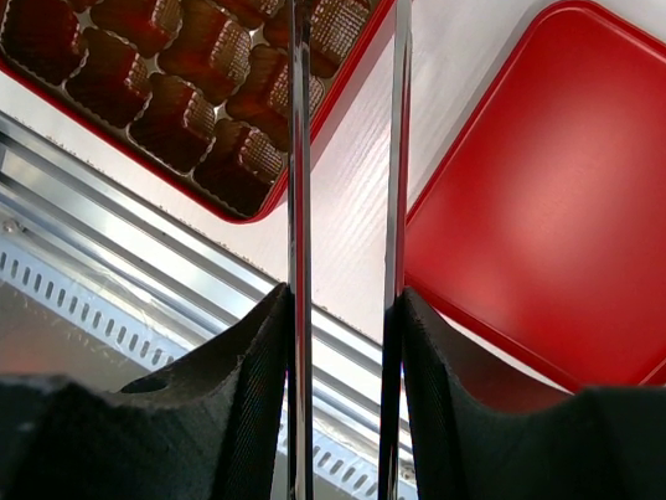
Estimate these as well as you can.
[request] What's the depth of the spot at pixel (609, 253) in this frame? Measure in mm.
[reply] 271 mm
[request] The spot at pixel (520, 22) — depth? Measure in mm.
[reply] 243 mm
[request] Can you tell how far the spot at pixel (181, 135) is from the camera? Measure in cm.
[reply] 27.7 cm
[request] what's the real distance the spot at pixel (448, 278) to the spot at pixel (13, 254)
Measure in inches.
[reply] 13.1 in
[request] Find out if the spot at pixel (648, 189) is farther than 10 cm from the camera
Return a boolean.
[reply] true
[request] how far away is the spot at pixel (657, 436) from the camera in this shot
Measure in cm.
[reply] 3.1 cm
